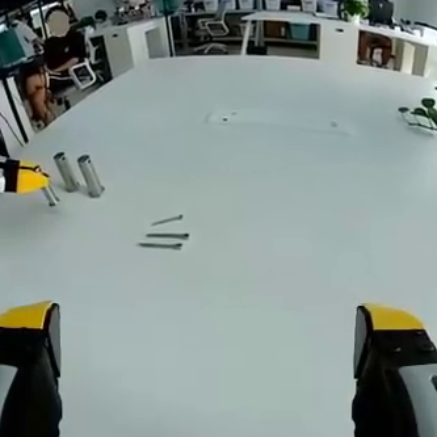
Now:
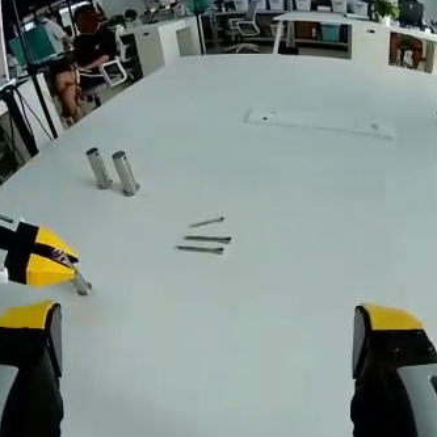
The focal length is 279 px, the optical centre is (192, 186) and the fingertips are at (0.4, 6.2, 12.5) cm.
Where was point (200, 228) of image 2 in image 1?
[161, 225]
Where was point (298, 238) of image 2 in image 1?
[255, 233]
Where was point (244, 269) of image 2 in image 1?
[202, 264]
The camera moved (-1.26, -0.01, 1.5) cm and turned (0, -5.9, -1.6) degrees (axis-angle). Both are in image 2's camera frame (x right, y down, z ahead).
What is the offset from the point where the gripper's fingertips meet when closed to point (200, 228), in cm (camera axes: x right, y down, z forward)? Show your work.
Same point in image 1: (161, 225)
Lens distortion: small
Corrected for the turn = (161, 225) rotated by (0, 5.9, 1.6) degrees = (189, 224)
Disparity in x = 189 - 200 = -11 px
Pixels from centre = 189 - 192 = -3 px
Depth = (focal length · move right - pixels from centre · move ahead) / disparity = (279 · (-1.26) - (-3) · 1.5) / (-11) = (-351.54 - (-4.5)) / (-11) = -347.04 / (-11) = 31.5 cm
Right of the camera = (x - centre x) · depth / focal length = (200 - 192) · 31.5 / 279 = 0.9 cm
Down from the camera = (y - centre y) · depth / focal length = (228 - 186) · 31.5 / 279 = 4.7 cm
From the fingertips = (right, down, depth) - fingertips = (0.9, 4.7, 31.5) - (0.4, 6.2, 12.5) = (0.5, -1.5, 19.0) cm
Would closing now pinch that exact spot? no
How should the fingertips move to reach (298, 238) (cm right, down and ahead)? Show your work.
Same point in image 1: (255, 233)
Lens distortion: too large to triangulate
Estimated depth ≈ 28.6 cm
Right of the camera ≈ 11.5 cm
Down from the camera ≈ 5.7 cm
From the fingertips = (right, down, depth) - fingertips = (11.5, 5.7, 28.6) - (0.4, 6.2, 12.5) = (11.1, -0.5, 16.1) cm
Would closing now pinch that exact spot? no
